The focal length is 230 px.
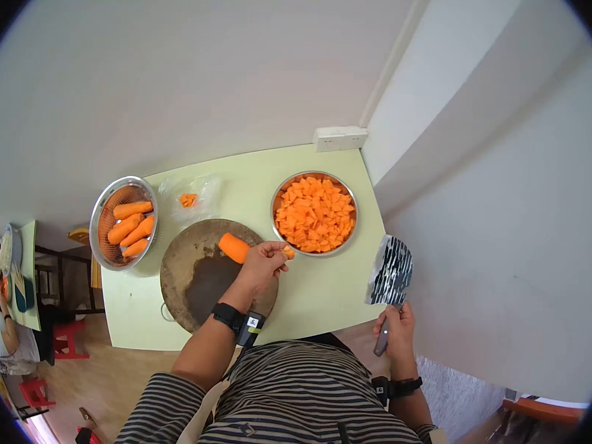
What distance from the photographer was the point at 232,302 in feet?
1.25

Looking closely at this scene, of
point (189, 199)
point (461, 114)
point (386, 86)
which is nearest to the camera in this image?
point (461, 114)

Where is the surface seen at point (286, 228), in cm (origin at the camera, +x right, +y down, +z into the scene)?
(-2.6, 1.8, 60.6)

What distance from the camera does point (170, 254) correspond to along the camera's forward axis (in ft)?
1.84

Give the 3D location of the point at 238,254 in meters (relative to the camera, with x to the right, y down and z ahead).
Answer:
(-0.144, 0.083, 0.556)

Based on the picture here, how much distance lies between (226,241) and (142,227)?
279mm

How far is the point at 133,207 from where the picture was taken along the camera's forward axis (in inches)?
23.02

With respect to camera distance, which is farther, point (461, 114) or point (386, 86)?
point (386, 86)

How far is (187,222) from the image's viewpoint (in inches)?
23.67

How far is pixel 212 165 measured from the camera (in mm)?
671

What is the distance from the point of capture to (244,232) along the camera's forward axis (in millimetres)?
591

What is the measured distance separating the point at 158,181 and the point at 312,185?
45.1 centimetres

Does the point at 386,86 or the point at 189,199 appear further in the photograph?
the point at 189,199

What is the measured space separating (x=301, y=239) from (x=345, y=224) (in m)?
0.13

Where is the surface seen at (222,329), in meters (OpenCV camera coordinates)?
(-0.124, 0.181, 0.340)

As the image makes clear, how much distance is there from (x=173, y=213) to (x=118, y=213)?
0.22 m

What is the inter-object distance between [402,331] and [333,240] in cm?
30.7

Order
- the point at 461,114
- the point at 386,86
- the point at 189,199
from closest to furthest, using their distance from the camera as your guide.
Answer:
the point at 461,114 < the point at 386,86 < the point at 189,199

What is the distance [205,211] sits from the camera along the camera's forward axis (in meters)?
0.61

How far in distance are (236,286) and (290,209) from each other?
0.910 feet

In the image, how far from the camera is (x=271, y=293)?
55.9 centimetres

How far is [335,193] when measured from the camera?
641 millimetres
